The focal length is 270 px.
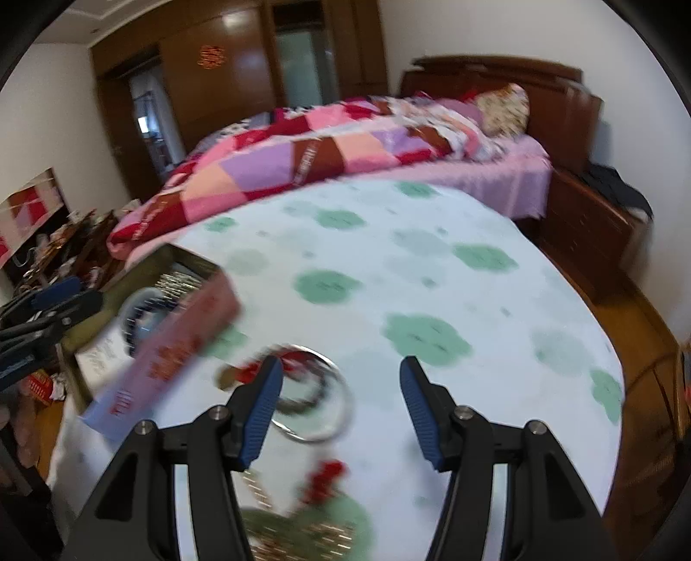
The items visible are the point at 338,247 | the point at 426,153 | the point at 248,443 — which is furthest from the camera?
the point at 426,153

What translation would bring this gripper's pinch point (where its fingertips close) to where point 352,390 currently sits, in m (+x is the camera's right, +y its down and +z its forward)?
(0.010, 0.031, 0.048)

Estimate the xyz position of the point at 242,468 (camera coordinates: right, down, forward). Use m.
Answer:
(-0.028, 0.051, 0.062)

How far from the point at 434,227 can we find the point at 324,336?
0.185 meters

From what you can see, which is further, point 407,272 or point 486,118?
point 486,118

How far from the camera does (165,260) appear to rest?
0.297 meters

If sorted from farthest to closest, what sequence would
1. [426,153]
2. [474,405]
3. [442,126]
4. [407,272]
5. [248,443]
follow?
[442,126] → [426,153] → [407,272] → [474,405] → [248,443]

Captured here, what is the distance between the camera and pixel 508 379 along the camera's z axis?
6.08 inches

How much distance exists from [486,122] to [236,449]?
1579mm

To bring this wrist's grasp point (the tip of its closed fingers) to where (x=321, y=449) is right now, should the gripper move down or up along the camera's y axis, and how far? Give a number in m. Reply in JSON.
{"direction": "down", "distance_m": 0.062}

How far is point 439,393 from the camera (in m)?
0.087

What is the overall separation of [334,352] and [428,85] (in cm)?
248.5

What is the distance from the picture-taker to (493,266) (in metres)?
0.233

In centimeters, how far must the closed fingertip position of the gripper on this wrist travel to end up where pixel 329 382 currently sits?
6.1

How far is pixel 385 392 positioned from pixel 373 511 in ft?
0.272

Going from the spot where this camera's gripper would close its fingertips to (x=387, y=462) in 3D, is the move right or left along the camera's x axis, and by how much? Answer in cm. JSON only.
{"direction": "right", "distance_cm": 3.0}

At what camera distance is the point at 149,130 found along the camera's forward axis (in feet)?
9.006

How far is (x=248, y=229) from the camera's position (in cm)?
35.4

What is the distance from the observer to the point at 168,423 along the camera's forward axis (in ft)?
0.540

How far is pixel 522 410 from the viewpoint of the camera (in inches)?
5.30

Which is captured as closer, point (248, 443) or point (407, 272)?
point (248, 443)

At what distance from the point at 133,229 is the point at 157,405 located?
2.814ft

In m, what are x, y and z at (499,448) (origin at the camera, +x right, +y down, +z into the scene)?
(0.050, 0.048, 0.061)

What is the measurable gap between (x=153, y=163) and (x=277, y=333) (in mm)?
4362

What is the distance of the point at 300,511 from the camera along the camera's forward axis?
11.8cm

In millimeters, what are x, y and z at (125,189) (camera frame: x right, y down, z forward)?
(-2639, -1316, 2314)

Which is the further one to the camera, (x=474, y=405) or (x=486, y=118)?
(x=486, y=118)
